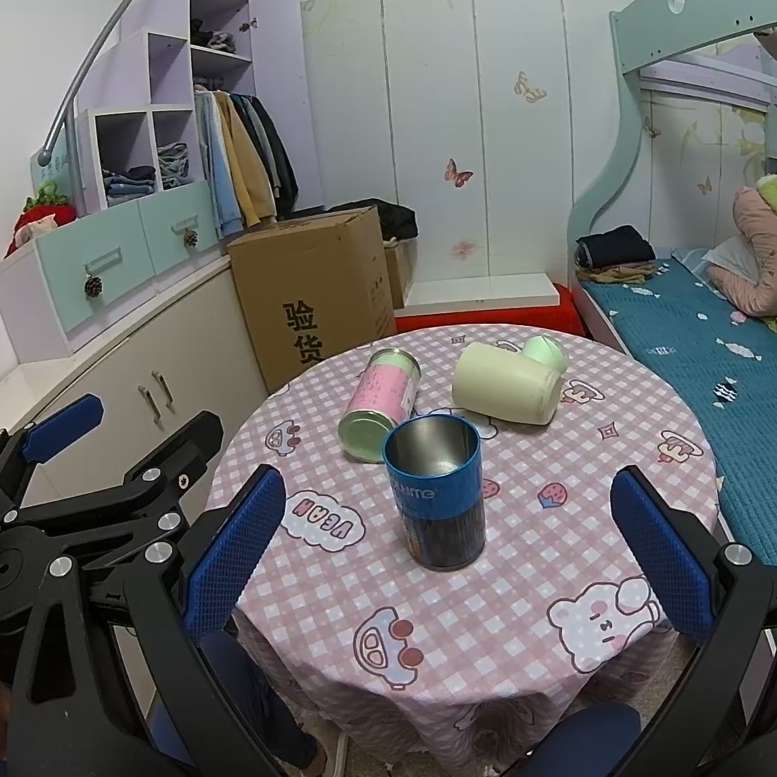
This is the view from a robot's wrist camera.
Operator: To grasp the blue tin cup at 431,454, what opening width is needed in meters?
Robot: 0.058
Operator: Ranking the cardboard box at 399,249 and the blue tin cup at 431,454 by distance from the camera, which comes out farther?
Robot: cardboard box
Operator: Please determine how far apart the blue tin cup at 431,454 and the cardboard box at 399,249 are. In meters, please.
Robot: 1.403
